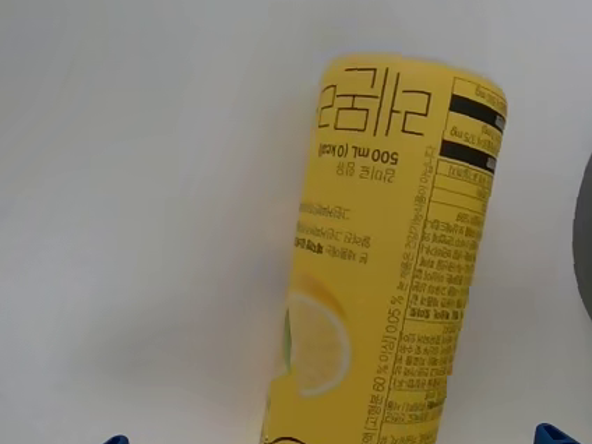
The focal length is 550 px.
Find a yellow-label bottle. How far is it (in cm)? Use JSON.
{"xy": [397, 191], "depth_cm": 16.1}
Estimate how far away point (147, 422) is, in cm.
21.2
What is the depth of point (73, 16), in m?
0.180
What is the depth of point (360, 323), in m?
0.167
